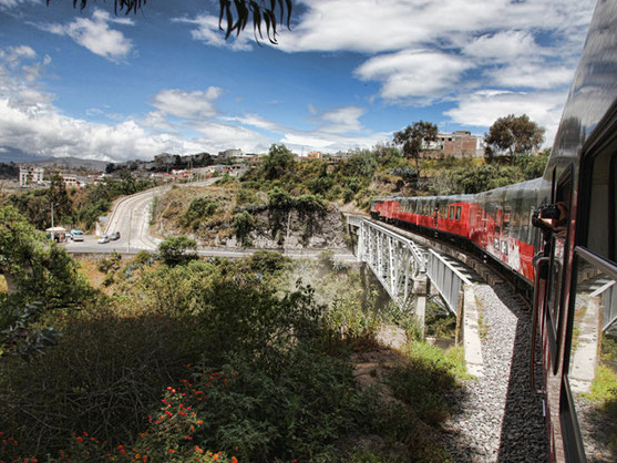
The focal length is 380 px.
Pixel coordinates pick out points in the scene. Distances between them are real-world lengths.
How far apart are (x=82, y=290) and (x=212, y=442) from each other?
46.8 ft

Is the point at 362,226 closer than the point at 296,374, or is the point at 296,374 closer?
the point at 296,374

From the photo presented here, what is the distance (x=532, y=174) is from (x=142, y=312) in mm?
51686

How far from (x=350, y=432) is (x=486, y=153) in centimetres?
6853

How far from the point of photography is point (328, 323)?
755 centimetres

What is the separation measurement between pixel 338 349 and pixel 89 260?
4817 centimetres

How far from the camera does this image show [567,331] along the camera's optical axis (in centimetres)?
186

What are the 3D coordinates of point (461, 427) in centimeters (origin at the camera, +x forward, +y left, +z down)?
(480, -194, 248)

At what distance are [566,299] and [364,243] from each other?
31.7m

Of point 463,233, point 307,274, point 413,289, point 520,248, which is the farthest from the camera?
point 307,274

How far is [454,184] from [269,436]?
52.5 m

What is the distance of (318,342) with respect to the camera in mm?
6431

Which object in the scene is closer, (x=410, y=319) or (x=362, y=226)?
(x=410, y=319)

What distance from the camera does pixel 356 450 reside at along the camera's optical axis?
3963 mm

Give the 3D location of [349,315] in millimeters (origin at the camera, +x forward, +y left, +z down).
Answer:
(8273, -891, 1807)

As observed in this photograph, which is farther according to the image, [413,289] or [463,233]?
[463,233]

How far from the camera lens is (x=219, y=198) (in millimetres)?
65708

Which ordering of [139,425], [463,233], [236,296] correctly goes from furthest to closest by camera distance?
[463,233] → [236,296] → [139,425]

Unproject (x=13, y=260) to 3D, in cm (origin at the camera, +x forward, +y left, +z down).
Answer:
(1411, 1055, 105)

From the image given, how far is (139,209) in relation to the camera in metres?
78.4

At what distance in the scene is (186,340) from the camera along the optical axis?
5116 millimetres

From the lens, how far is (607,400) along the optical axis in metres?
1.14

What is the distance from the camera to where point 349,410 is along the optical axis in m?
4.56
